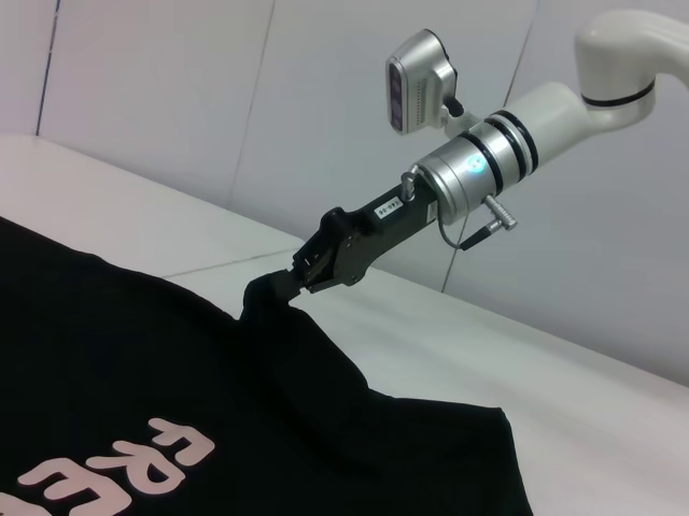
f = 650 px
Prompt: Of the lettering at [130, 473] and the table at [560, 409], which one is farther from the camera?
Response: table

Prompt: Along the viewing direction, how far away is the black shirt at [163, 356] in centimeters? Number only.
Response: 47.8

Prompt: Can you see whether the spot at [359, 30] or the spot at [143, 63] is farther from the camera?
Response: spot at [143, 63]

Prompt: Please tell me the depth of the spot at [64, 254] as seen from the camera. I need it in centimeters. Number only.
Response: 61.3

Prompt: Depth reading at the spot at [117, 325] in centimeters? Number only.
Response: 50.6

